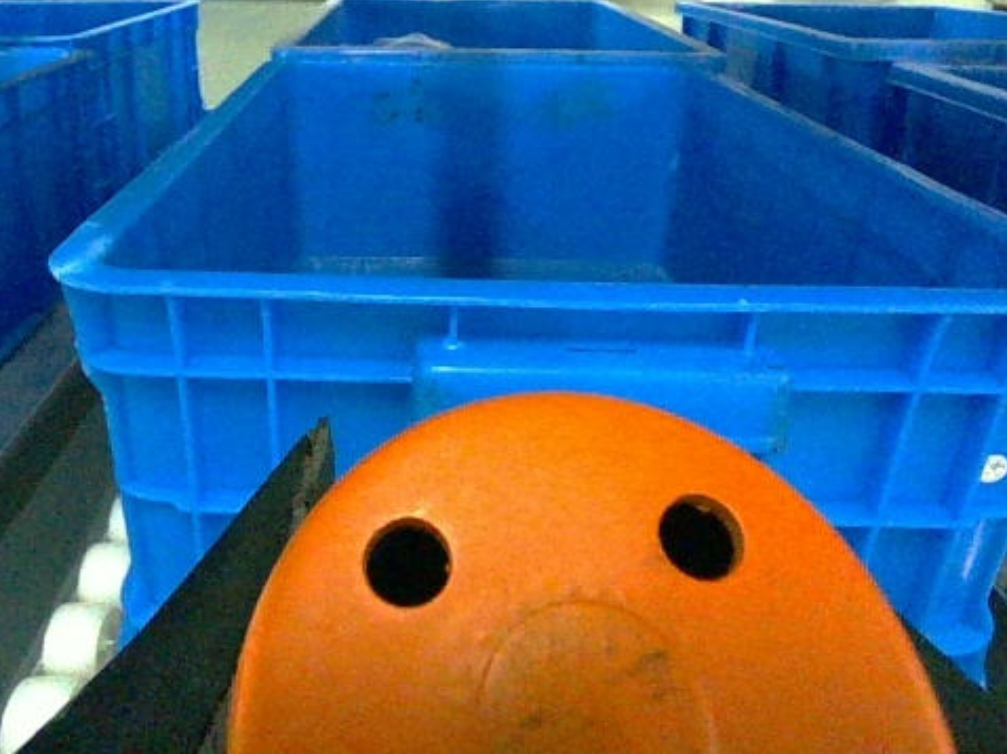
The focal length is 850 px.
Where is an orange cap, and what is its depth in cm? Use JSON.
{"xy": [580, 607], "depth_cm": 6.4}
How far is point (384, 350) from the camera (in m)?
0.24
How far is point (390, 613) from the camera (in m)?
0.07
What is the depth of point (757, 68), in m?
0.83
